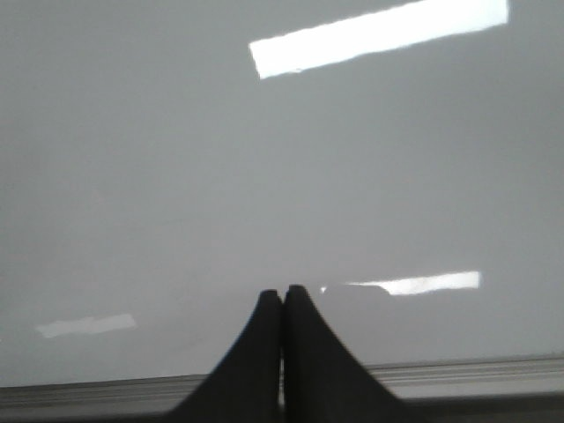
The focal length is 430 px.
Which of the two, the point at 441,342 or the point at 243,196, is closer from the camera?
the point at 441,342

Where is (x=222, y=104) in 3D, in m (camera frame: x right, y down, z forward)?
(-0.039, -0.061, 0.268)

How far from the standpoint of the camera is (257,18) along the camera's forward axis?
0.888 ft

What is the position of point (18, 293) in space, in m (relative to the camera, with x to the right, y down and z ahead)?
(-0.168, 0.058, 0.274)

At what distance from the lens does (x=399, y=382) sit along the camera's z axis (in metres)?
0.221

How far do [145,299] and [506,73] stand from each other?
0.243m

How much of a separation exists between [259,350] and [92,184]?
9.10 inches

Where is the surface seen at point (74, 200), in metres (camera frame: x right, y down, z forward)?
(-0.135, -0.001, 0.278)

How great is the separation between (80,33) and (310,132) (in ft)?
0.572

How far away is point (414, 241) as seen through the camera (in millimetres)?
236

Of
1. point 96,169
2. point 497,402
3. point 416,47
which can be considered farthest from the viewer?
point 96,169

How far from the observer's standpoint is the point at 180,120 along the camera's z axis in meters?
0.272

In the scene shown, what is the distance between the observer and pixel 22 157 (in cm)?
29.1

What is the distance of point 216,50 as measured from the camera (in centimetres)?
27.4

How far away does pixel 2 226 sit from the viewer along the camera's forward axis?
0.286 metres

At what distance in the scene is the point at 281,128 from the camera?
0.258 meters

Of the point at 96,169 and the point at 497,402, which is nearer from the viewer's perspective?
the point at 497,402

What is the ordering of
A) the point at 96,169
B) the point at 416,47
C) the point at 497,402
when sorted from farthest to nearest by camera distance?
the point at 96,169
the point at 416,47
the point at 497,402

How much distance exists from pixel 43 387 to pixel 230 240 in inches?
5.60

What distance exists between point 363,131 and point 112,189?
0.160m

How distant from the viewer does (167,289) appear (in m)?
0.257
